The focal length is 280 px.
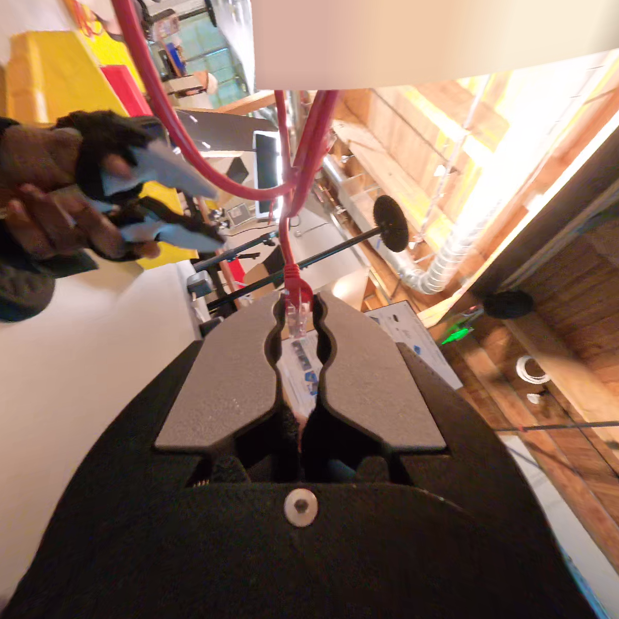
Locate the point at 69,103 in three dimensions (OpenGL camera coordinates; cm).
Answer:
(-37.3, 32.0, -43.0)

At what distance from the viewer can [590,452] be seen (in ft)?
10.64

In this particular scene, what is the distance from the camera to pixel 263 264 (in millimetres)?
2350

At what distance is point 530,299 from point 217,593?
11.067 ft

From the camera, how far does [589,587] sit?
11.297ft

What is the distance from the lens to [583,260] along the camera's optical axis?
2.49m

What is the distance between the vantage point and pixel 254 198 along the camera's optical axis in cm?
12.9

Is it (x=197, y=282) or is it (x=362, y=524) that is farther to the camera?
(x=197, y=282)

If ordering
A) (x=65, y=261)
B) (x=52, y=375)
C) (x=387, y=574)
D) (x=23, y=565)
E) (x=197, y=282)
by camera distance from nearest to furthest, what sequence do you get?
(x=387, y=574) → (x=23, y=565) → (x=65, y=261) → (x=52, y=375) → (x=197, y=282)

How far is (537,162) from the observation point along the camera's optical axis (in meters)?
1.86

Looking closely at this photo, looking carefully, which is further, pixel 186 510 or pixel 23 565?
pixel 23 565

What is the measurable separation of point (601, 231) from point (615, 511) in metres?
3.32

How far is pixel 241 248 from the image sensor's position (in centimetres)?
102.0

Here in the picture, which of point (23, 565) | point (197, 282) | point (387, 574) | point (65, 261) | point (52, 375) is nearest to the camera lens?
point (387, 574)

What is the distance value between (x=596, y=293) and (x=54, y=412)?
349.5 centimetres

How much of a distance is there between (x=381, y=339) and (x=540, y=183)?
116.82 inches

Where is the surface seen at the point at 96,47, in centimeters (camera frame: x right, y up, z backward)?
(-73.5, 90.0, -95.8)

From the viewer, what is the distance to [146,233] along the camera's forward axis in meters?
0.22

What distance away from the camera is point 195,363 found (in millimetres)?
84

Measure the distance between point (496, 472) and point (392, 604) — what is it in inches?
1.37

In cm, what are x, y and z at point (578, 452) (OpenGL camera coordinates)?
(312.0, -167.3, -340.1)

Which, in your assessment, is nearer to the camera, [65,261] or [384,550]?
[384,550]

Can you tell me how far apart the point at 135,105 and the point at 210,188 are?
79.6 cm
